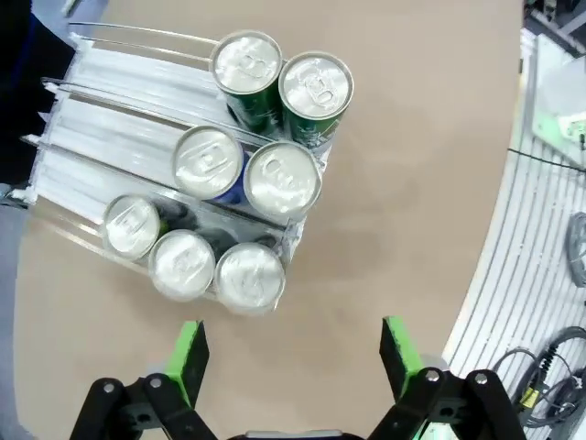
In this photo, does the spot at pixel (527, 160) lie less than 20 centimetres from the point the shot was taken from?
no
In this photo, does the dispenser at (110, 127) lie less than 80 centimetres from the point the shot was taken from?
yes
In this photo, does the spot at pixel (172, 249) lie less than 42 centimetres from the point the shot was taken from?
yes
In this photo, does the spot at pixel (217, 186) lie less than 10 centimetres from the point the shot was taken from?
no
